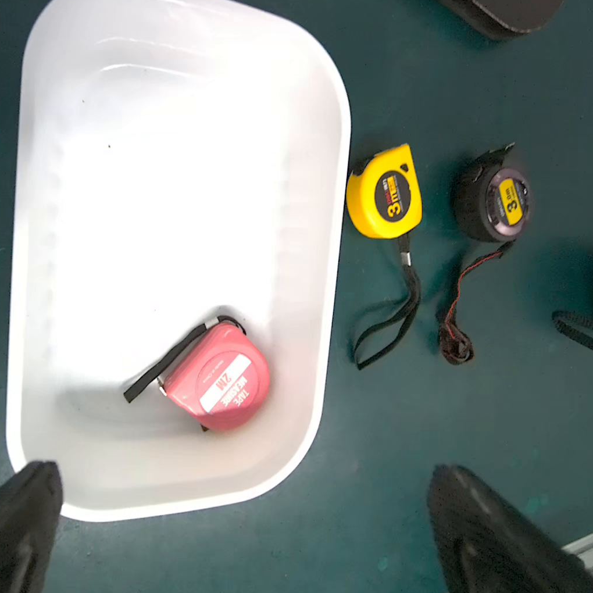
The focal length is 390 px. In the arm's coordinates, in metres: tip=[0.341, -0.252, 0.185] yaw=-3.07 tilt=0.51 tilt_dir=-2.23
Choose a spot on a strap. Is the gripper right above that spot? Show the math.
Strap: pixel (200, 329)
Spot straight below the gripper: (155, 328)
Gap right in the picture ≈ 0.029 m
Gap up in the picture ≈ -0.003 m
Picture right, in the arm's axes = (cos(yaw), sin(yaw)) = (cos(-3.07), sin(-3.07)) = (-0.997, -0.072)
Picture up, in the arm's axes = (-sin(yaw), cos(yaw)) = (0.072, -0.997)
Move = gap right × picture right + gap up × picture up = 0.029 × (-0.997, -0.072) + (-0.003) × (0.072, -0.997) = (-0.029, 0.001) m
Goal = tip + move = (0.341, -0.252) + (-0.029, 0.001) = (0.312, -0.251) m
Distance to move = √((-0.029)² + 0.001²) = 0.029 m
Lined up (within 0.02 m)? 0.029 ≥ 0.02, so no
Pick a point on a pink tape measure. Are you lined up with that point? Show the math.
Pink tape measure: pixel (219, 381)
Spot straight below the gripper: (155, 328)
Gap right in the picture ≈ 0.037 m
Gap up in the picture ≈ -0.032 m
Picture right, in the arm's axes = (cos(yaw), sin(yaw)) = (cos(-3.07), sin(-3.07)) = (-0.997, -0.072)
Picture up, in the arm's axes = (-sin(yaw), cos(yaw)) = (0.072, -0.997)
Move = gap right × picture right + gap up × picture up = 0.037 × (-0.997, -0.072) + (-0.032) × (0.072, -0.997) = (-0.039, 0.029) m
Goal = tip + move = (0.341, -0.252) + (-0.039, 0.029) = (0.302, -0.223) m
Distance to move = √((-0.039)² + 0.029²) = 0.049 m
Lined up (within 0.02 m)? 0.049 ≥ 0.02, so no
